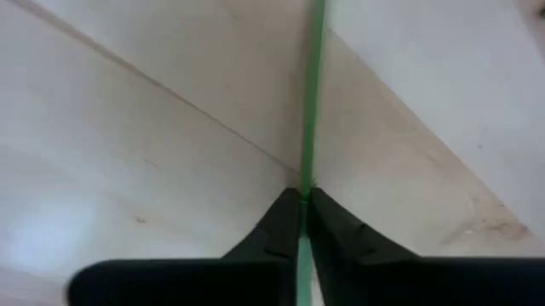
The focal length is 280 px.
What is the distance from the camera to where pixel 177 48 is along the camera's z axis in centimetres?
7.9

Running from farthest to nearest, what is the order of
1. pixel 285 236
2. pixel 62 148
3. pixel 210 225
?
pixel 210 225
pixel 62 148
pixel 285 236

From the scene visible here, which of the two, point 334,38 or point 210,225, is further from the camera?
point 210,225

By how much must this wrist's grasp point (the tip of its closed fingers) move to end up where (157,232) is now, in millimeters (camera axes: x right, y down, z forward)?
(-59, 13, 1)

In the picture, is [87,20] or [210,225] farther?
[210,225]

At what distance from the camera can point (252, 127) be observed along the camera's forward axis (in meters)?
0.094

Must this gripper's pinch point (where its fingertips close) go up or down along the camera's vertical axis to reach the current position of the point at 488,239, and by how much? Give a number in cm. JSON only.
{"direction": "down", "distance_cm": 2.6}

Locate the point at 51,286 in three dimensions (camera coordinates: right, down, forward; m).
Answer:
(-0.097, 0.057, 0.116)

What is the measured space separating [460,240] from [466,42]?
9.9 centimetres

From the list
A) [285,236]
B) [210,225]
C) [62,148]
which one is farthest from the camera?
[210,225]

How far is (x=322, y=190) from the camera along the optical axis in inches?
3.93

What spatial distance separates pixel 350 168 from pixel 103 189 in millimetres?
92

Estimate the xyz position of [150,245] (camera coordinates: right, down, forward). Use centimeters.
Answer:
(-5.2, 3.8, 11.3)

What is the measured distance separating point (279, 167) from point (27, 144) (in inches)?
3.25

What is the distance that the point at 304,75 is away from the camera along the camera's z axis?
0.288ft

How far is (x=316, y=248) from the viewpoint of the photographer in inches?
3.35

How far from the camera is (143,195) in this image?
10.1cm

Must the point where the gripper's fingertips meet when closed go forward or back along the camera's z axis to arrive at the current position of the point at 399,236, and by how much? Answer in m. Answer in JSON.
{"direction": "forward", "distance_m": 0.022}

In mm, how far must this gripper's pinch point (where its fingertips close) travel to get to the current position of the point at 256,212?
20

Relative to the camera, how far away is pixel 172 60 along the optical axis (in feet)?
0.264

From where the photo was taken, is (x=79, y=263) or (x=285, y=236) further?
(x=79, y=263)

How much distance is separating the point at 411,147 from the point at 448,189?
3.2 centimetres

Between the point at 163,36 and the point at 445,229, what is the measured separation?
5.70 inches

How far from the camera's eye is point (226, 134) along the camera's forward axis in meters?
0.094

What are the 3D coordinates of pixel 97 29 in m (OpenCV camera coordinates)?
(-0.049, -0.034, 0.074)

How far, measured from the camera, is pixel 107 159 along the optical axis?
0.303ft
